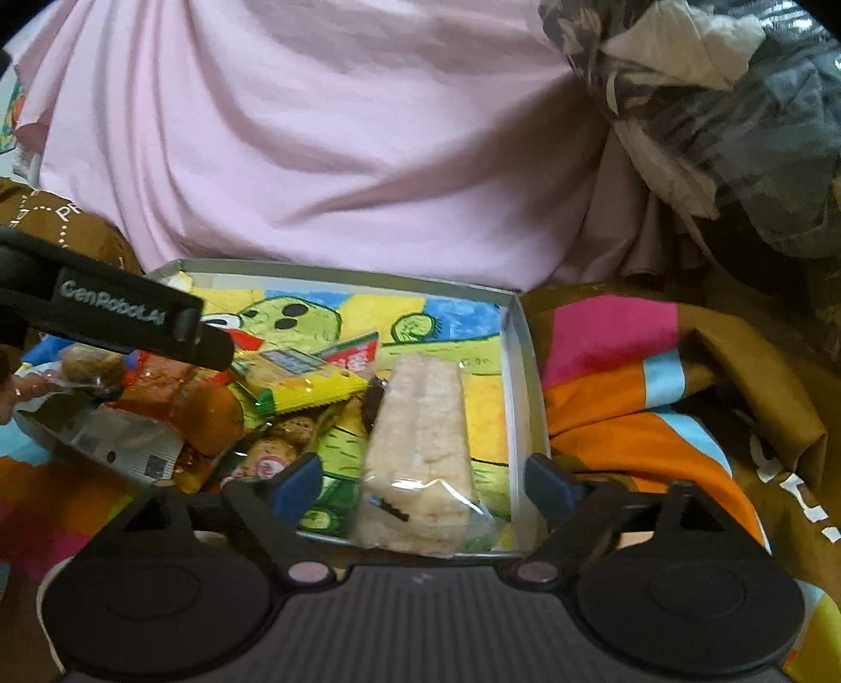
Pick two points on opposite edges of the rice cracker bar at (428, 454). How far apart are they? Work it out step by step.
True size ≈ 3.4 cm
Edge pixels: (368, 447), (470, 459)
Size in pixels = √((470 − 368)² + (459 − 447)²) = 103 px
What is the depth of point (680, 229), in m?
0.366
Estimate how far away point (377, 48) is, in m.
0.330
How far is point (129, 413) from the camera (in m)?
0.167
